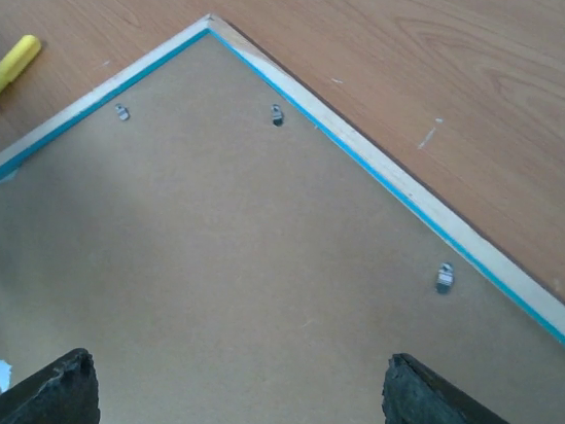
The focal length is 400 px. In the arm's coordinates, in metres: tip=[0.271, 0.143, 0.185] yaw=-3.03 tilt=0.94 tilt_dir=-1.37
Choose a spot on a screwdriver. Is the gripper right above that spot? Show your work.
Screwdriver: at (10, 67)
Spot straight below the gripper: (279, 401)
Offset right in the image ≈ -0.261 m
Offset up in the image ≈ 0.317 m
Image right, in the arm's axes = (cos(yaw), sin(yaw)) = (cos(-3.03), sin(-3.03)) = (-0.994, -0.111)
Image up, in the arm's axes = (-sin(yaw), cos(yaw)) = (0.111, -0.994)
Move = offset right × image right + offset up × image up = -0.261 × (-0.994, -0.111) + 0.317 × (0.111, -0.994) = (0.295, -0.286) m
New position = tip + move = (0.271, 0.143) + (0.295, -0.286) = (0.566, -0.143) m
Length of the move = √(0.295² + (-0.286)²) = 0.411 m
Lined up (within 0.02 m)? 0.411 ≥ 0.02, so no
